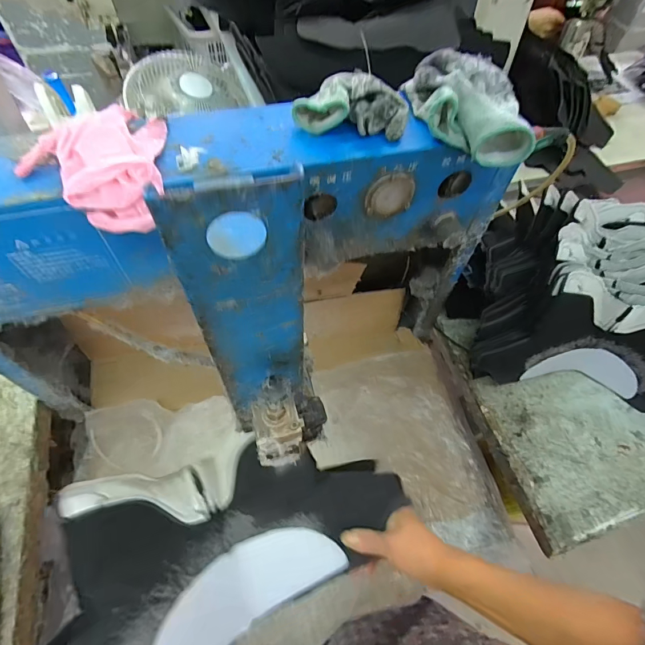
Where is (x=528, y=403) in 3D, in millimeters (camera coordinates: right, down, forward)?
(351, 137, 646)

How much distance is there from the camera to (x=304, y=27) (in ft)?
1.89

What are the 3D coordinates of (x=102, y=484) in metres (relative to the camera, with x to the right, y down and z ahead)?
(-0.219, 0.162, 0.378)

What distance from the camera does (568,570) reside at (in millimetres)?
989

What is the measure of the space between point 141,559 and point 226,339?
0.28m

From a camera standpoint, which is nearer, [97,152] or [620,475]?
[97,152]

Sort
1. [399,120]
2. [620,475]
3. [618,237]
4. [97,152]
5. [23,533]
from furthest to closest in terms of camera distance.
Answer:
[618,237], [620,475], [23,533], [399,120], [97,152]

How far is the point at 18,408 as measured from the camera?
57.7cm

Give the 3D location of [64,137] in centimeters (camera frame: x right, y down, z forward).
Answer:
(-22.8, -16.3, 33.5)

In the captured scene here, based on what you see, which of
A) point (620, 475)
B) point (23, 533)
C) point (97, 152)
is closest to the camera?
point (97, 152)

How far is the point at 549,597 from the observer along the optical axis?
12.87 inches

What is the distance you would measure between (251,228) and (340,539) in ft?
1.21

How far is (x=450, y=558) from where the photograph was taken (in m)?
0.36

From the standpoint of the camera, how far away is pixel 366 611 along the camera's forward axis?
1.820 feet

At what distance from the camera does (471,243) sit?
544mm

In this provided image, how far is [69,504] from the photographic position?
1.136 ft

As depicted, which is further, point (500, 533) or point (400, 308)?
point (400, 308)

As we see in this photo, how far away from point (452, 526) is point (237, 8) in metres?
0.89

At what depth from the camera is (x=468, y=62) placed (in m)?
0.41

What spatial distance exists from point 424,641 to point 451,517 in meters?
0.17

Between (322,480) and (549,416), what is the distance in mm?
432

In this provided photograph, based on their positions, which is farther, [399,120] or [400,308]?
[400,308]

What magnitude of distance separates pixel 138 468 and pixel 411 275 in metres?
0.56
